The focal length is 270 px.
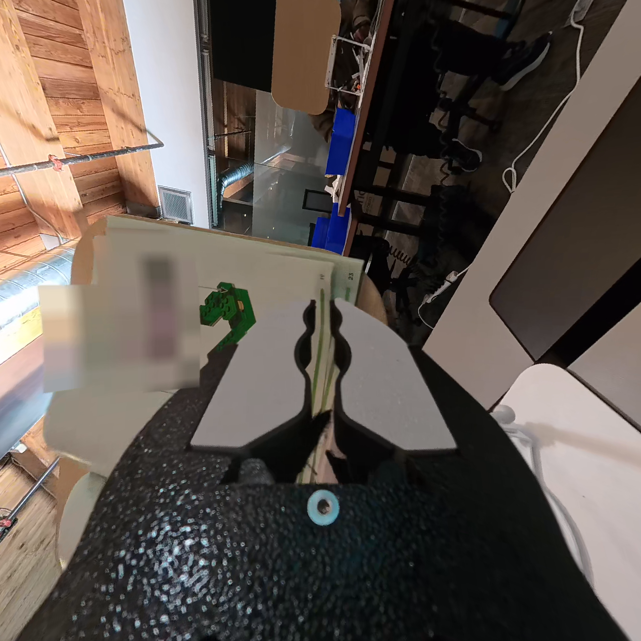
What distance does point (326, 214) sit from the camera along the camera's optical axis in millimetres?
3445

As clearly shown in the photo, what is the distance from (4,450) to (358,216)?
247.9cm

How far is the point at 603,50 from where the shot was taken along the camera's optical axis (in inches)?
8.46

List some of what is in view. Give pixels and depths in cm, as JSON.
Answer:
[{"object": "instruction booklet", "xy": [263, 277], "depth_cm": 16.0}]

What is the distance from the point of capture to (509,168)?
4.601ft

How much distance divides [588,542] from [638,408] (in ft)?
0.280

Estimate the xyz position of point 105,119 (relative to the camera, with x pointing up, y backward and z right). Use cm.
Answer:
(220.8, -295.7, -236.2)

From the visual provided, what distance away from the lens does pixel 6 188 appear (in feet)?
7.126

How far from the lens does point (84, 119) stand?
2.711 m

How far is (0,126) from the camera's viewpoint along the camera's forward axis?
1988 millimetres

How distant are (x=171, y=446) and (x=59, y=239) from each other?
353.7cm

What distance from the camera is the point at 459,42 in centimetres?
127.2

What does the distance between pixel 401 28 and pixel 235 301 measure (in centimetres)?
140.7

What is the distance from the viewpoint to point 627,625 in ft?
0.451

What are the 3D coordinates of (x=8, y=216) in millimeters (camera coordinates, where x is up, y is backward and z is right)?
(860, -2218, -2570)

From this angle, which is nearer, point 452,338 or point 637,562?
point 637,562

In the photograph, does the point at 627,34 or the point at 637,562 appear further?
the point at 627,34

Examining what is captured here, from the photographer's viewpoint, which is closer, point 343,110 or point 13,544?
point 343,110
